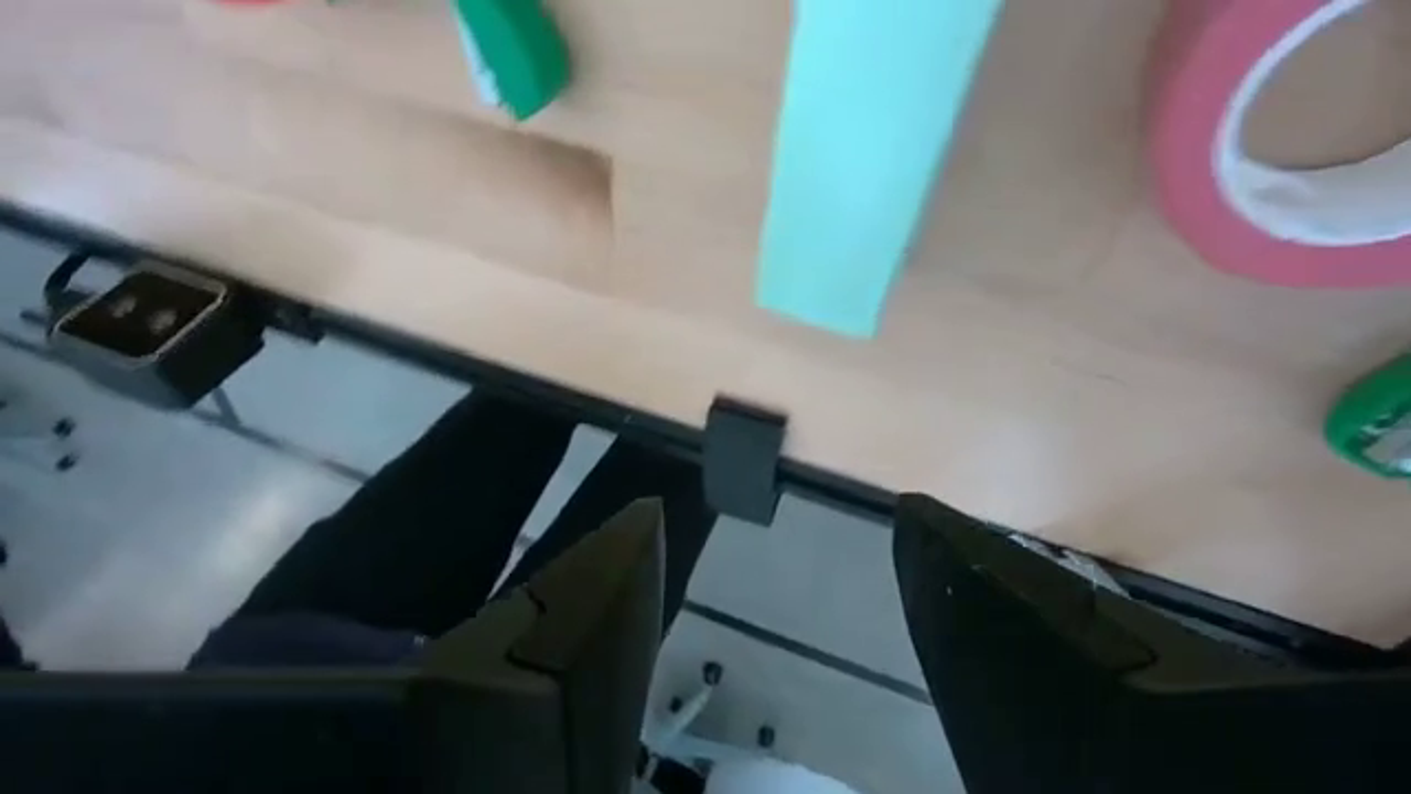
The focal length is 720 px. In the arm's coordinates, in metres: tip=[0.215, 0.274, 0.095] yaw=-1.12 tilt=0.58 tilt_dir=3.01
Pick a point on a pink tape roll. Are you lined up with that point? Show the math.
Pink tape roll: at (1286, 228)
Where the gripper would land: (851, 298)
Error right in the image ≈ 0.069 m
Error up in the image ≈ 0.023 m
Image right, in the arm's axes = (cos(yaw), sin(yaw)) = (cos(-1.12), sin(-1.12)) = (0.436, -0.900)
Image up, in the arm's axes = (-sin(yaw), cos(yaw)) = (0.900, 0.436)
Move = error right * image right + error up * image up = 0.069 * (0.436, -0.900) + 0.023 * (0.900, 0.436) = (0.051, -0.052) m
Goal = tip + move = (0.215, 0.274) + (0.051, -0.052) = (0.266, 0.222) m
Length of the move = sqrt(0.051^2 + (-0.052)^2) = 0.073 m
Lined up (within 0.02 m)? 0.073 >= 0.02, so no
